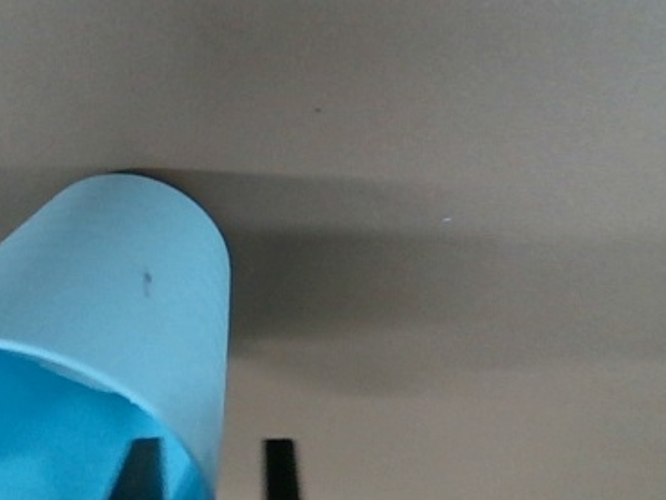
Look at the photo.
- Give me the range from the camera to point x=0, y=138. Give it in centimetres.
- About 18.1 cm.
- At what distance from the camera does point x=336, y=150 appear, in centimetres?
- I'd say 18.0 cm.
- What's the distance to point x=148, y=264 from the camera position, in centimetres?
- 14.9 cm.
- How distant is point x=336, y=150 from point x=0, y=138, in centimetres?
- Estimated: 9.1 cm.
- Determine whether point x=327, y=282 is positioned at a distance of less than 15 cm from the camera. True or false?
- False.
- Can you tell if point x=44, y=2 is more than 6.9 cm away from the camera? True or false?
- True.
